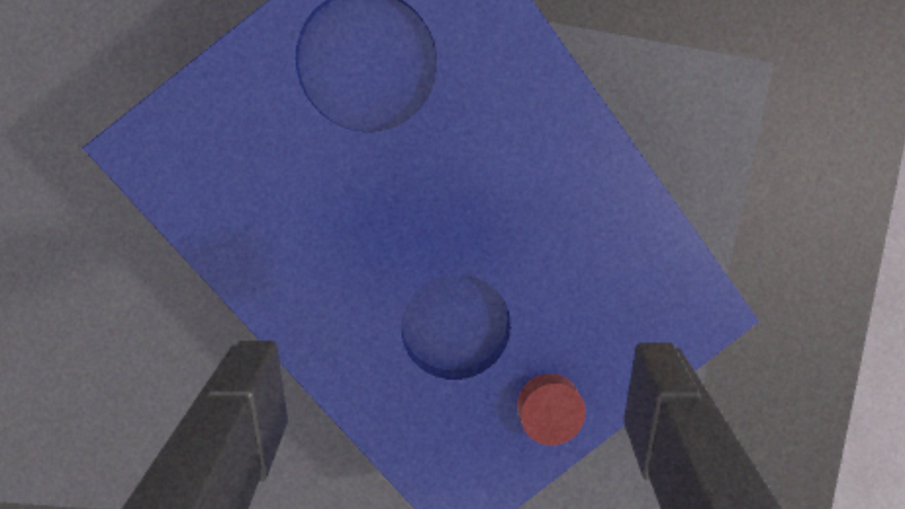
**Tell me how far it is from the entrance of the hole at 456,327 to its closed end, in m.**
0.008

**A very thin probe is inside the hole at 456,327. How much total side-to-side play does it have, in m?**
0.042

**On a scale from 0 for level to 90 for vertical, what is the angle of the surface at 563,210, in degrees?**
0

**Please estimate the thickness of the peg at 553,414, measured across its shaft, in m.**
0.025

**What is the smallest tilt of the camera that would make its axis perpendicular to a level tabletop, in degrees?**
14

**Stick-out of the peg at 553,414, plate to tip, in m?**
0.009

